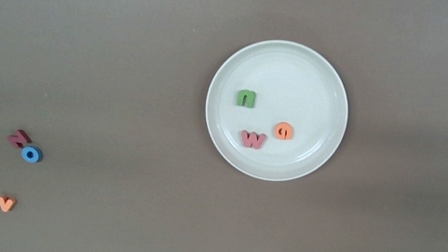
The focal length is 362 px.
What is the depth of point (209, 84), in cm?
51.7
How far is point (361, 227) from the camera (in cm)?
57.9
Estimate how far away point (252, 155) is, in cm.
54.0
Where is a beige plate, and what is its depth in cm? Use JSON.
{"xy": [294, 74], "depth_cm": 50.6}
